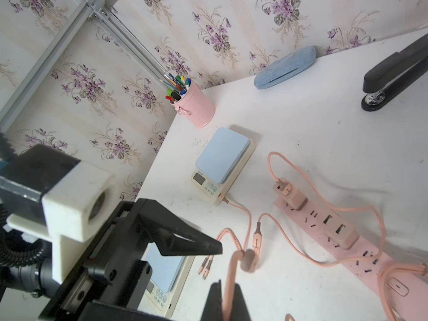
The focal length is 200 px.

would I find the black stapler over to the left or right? right
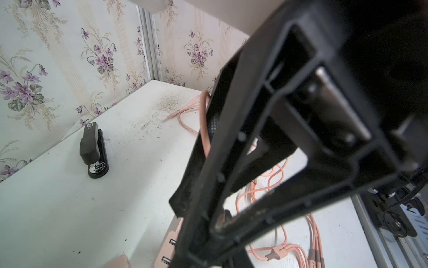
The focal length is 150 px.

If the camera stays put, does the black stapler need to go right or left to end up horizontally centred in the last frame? right
